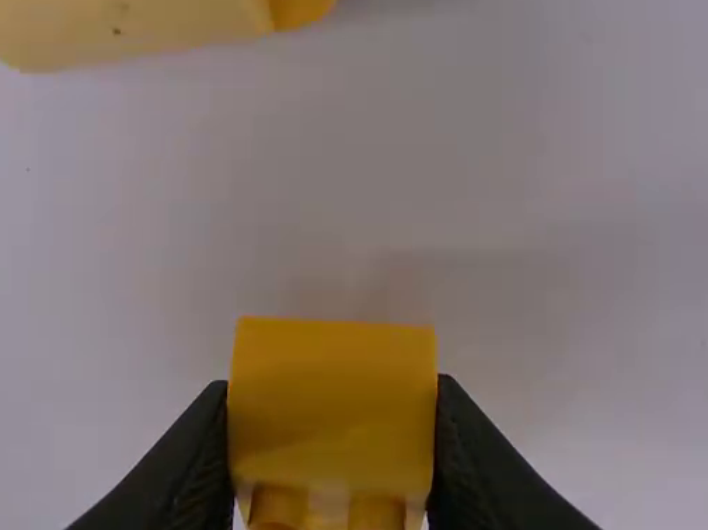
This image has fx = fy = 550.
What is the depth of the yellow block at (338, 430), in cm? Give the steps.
Actual size ≈ 3.0 cm
Edge pixels: (229, 425), (433, 435)
Size in pixels = √((433 − 229)² + (435 − 425)²) = 204 px
Distance = focal length × actual size / size in pixels = 550 × 3.0 / 204 = 8.1 cm
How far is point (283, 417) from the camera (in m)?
0.081
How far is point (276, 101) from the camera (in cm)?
9.5
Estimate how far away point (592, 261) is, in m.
0.105
